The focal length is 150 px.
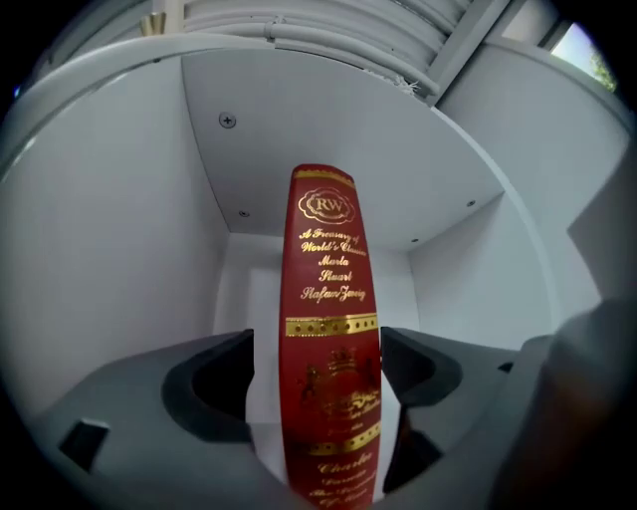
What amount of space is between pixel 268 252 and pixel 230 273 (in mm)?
68

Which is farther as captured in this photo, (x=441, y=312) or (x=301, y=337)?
(x=441, y=312)

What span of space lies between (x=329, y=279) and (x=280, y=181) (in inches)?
4.71

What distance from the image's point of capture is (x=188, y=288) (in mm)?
117

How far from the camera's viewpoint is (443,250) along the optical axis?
0.784ft

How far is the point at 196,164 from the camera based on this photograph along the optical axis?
0.10m

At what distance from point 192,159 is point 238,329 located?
21.1cm

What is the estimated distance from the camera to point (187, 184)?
97 millimetres

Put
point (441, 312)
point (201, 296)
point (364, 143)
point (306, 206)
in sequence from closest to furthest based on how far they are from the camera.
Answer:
point (306, 206), point (364, 143), point (201, 296), point (441, 312)

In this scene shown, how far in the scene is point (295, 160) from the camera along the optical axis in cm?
12.1

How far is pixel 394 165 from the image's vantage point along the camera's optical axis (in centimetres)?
12.5

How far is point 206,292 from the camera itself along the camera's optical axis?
158 millimetres

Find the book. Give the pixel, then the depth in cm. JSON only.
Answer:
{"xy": [325, 299], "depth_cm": 7.1}

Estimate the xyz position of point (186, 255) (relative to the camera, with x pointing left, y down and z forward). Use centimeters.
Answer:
(12.2, 0.0, 11.2)

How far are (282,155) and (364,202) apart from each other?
0.357ft

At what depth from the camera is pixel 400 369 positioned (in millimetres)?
65

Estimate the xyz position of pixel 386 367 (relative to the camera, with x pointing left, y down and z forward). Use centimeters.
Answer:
(-4.4, 7.4, 8.0)

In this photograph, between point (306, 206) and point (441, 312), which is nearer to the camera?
point (306, 206)
